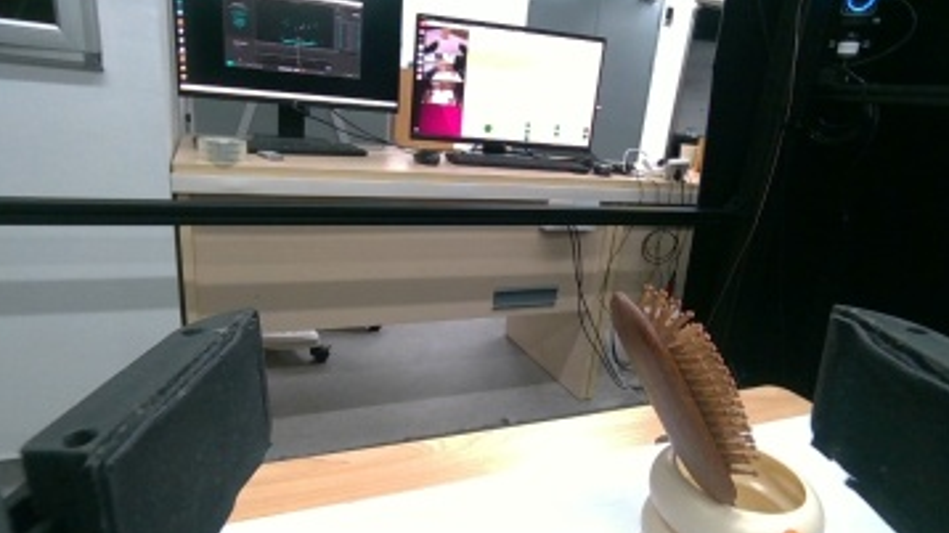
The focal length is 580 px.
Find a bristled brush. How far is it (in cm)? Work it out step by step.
Position in the image: (685, 377)
Opposite edges: (645, 296), (734, 474)
Apparent size = √((734 − 645)² + (474 − 296)²) = 199 px
Physical size ≈ 10.9 cm
Distance from the camera = focal length × physical size ÷ apparent size = 580 × 10.9 ÷ 199 = 31.8 cm
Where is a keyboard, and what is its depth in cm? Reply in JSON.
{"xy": [337, 152], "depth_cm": 157.7}
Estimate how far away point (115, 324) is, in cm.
127.2
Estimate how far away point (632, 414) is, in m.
0.655
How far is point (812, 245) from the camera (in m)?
1.512
